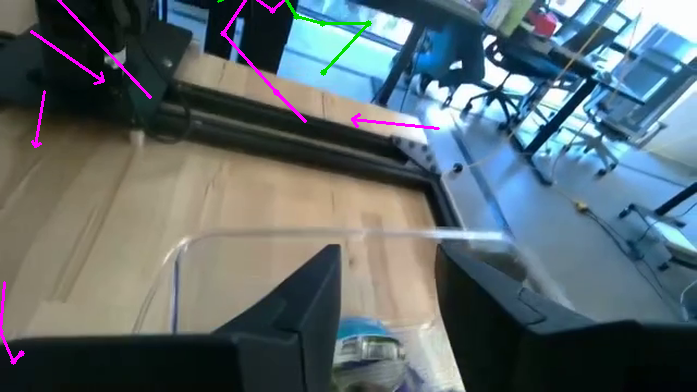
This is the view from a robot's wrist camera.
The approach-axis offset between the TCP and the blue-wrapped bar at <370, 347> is 94 millimetres.
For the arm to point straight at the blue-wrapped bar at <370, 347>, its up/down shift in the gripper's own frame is 125 millimetres down.
